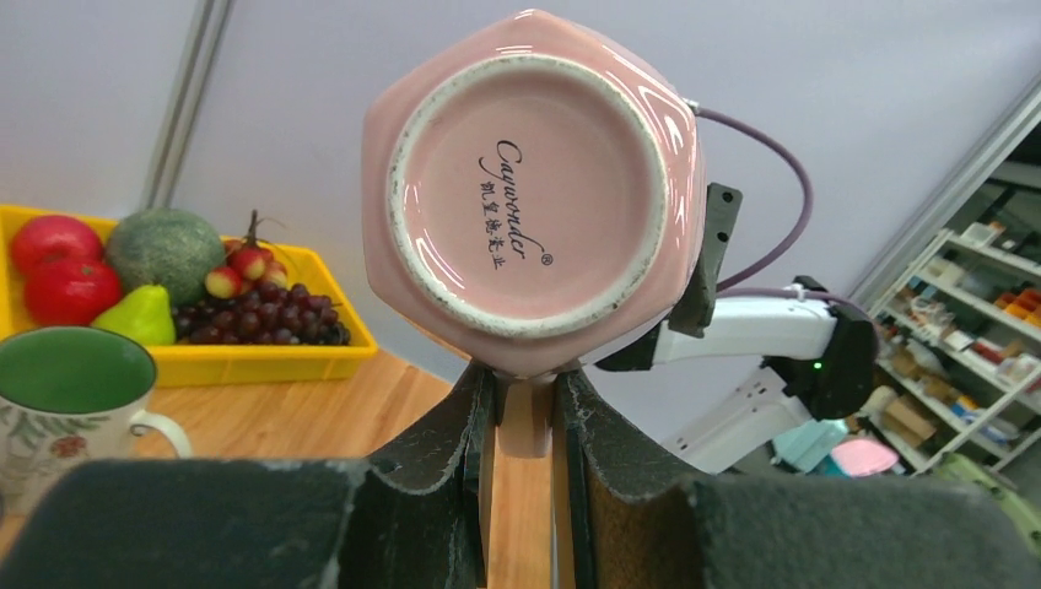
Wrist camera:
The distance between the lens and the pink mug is 9 cm.
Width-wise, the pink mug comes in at 6 cm.
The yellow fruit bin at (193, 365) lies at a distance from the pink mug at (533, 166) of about 59 cm.
